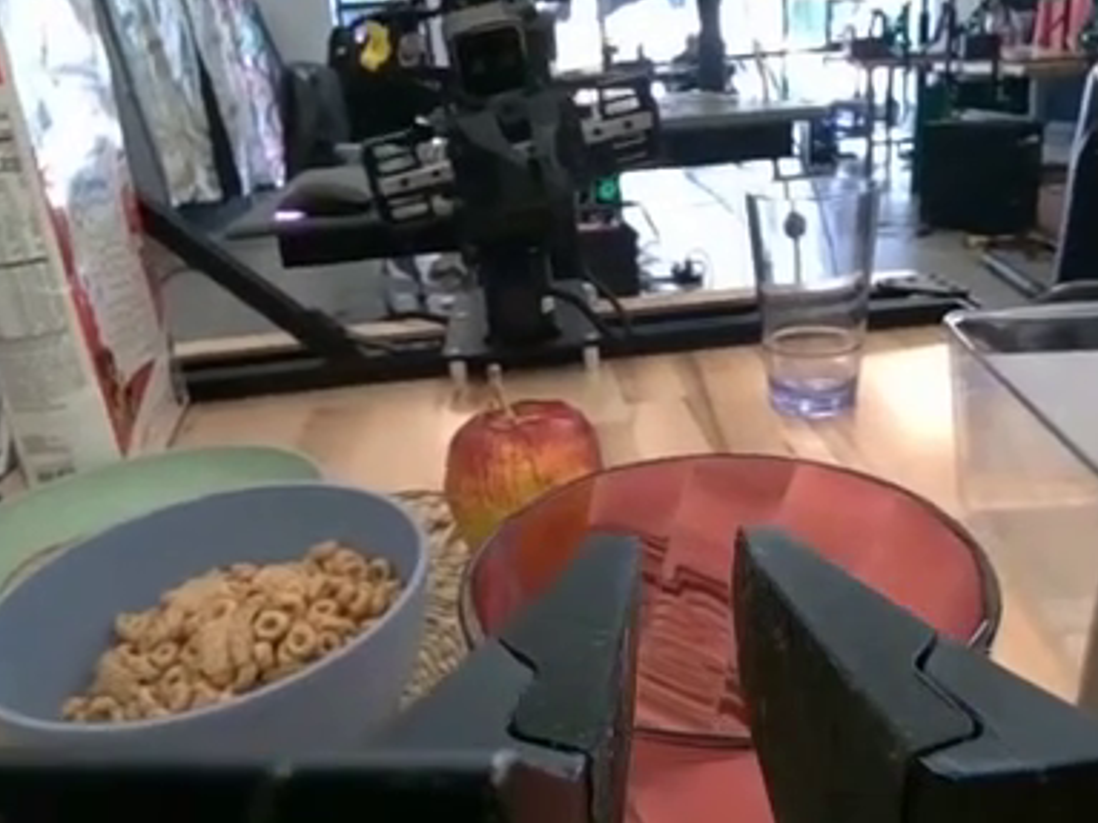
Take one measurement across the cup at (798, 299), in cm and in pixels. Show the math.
Real size ≈ 6.8 cm
Edge pixels: (761, 299), (867, 299)
Size in pixels = 867 − 761 = 106 px
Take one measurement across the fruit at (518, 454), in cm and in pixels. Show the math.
Real size ≈ 6.9 cm
Edge pixels: (448, 499), (581, 414)
Size in pixels = √((581 − 448)² + (499 − 414)²) = 158 px
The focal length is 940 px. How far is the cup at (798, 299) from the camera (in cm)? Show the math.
Distance from the camera = focal length × real size ÷ size in pixels = 940 × 6.8 ÷ 106 = 60.3 cm
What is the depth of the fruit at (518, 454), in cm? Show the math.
Distance from the camera = focal length × real size ÷ size in pixels = 940 × 6.9 ÷ 158 = 41.1 cm
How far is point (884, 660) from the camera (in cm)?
7.1
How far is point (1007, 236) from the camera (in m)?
4.600
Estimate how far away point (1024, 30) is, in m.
5.048
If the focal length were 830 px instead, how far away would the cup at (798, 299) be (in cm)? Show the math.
Distance from the camera = focal length × real size ÷ size in pixels = 830 × 6.8 ÷ 106 = 53.2 cm
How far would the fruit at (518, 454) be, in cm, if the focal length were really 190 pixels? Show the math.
Distance from the camera = focal length × real size ÷ size in pixels = 190 × 6.9 ÷ 158 = 8.3 cm
